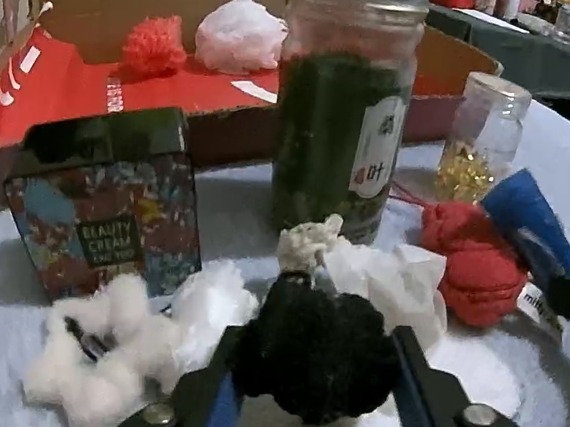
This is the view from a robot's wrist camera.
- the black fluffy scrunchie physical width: 4.2 cm
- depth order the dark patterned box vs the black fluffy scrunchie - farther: the dark patterned box
